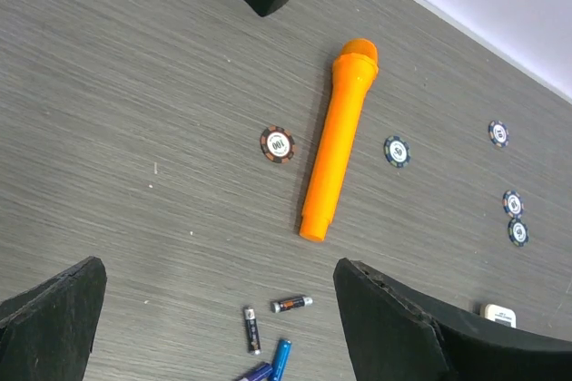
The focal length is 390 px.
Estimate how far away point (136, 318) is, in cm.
32.9
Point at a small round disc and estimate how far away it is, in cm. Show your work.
Pixel: (277, 142)
Endpoints: (277, 126), (277, 162)
Apparent size = 162 − 126 = 36 px
Actual size ≈ 3.9 cm
Distance from the camera = focal length × actual size / apparent size = 390 × 3.9 / 36 = 42.2 cm
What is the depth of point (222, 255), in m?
0.37
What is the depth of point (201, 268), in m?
0.36
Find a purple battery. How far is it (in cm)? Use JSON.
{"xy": [258, 374], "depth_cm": 35.4}
